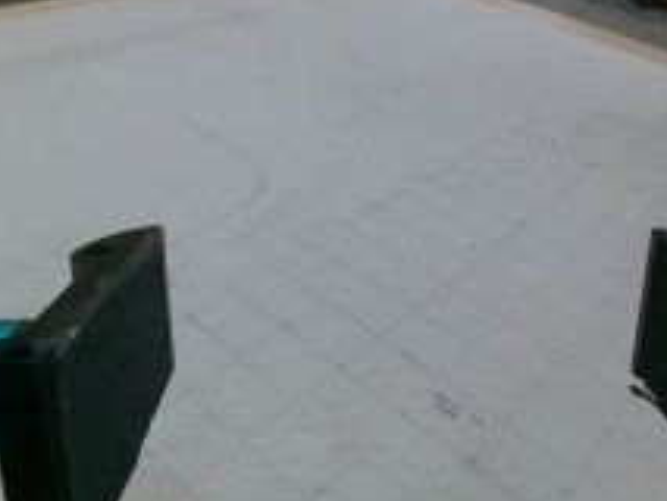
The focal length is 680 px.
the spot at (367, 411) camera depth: 196 mm
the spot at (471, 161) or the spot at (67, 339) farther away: The spot at (471, 161)
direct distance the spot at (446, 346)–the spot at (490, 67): 262 mm
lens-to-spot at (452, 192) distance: 300 mm
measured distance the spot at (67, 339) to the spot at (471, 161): 278 mm
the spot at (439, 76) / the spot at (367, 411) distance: 263 mm
